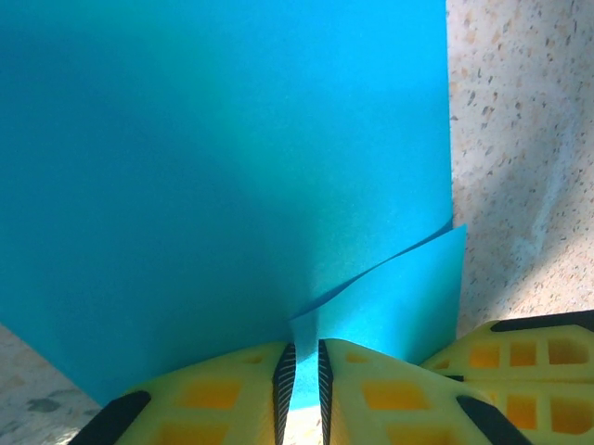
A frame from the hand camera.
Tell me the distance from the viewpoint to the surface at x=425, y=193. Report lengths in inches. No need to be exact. 4 inches
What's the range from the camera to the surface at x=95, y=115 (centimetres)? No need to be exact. 5 centimetres
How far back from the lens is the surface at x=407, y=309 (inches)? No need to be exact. 4 inches
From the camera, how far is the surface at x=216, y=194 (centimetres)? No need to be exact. 7 centimetres
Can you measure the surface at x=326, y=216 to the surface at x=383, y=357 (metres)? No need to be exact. 0.03 metres
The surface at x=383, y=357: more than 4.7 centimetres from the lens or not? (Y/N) Y
